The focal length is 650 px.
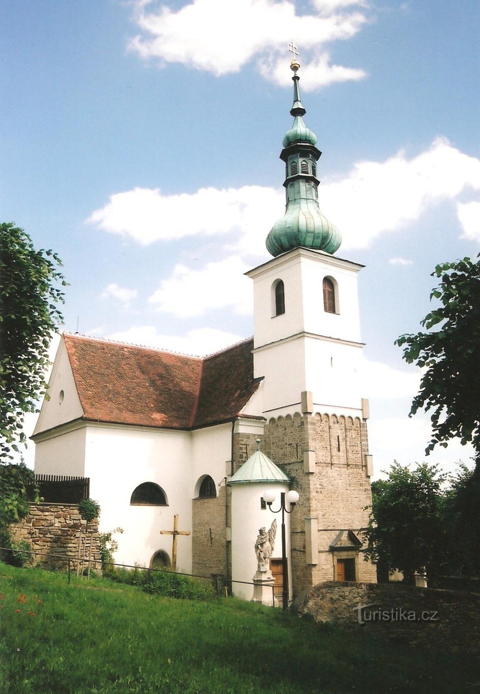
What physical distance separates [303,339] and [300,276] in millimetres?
2841

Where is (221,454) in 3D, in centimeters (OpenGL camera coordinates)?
(-78, -450, -2736)

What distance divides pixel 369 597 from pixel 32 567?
10962 mm

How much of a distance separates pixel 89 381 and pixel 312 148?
570 inches

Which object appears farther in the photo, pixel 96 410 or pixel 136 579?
pixel 96 410

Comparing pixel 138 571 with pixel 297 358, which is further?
pixel 297 358

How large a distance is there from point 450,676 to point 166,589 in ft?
30.8

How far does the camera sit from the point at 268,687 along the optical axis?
10.1m

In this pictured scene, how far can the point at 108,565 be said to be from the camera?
23.7 metres

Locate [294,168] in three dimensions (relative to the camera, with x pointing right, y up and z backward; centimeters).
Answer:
(250, 814, -2986)

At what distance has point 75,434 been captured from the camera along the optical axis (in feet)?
88.9

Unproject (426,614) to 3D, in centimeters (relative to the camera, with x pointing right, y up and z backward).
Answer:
(429, -617, -1507)

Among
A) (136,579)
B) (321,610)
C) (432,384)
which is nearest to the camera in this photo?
(432,384)

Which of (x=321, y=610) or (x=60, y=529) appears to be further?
(x=60, y=529)

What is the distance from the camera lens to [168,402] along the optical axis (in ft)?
98.0

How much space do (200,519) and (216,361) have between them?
8517 millimetres

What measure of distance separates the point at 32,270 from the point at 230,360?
18.7m

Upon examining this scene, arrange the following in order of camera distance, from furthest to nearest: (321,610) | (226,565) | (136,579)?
(226,565)
(136,579)
(321,610)

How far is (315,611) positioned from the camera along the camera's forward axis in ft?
53.9

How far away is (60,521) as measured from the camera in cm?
2306

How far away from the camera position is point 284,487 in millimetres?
25000

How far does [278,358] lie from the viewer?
90.4 ft

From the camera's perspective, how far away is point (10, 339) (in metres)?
13.7
